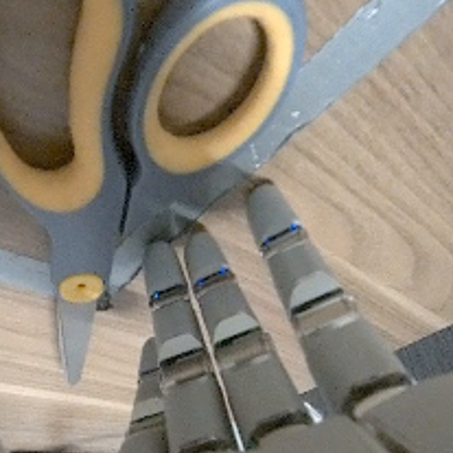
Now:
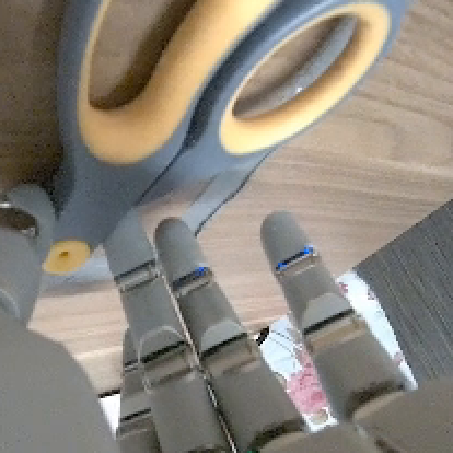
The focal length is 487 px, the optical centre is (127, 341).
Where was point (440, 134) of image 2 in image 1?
[401, 252]
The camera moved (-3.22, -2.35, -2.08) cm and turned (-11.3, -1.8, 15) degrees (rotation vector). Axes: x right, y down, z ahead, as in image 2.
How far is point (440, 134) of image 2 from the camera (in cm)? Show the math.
In image 1: (401, 252)
Lens distortion: small, but non-square pixels can throw off triangulation
Depth ~ 22.3 cm
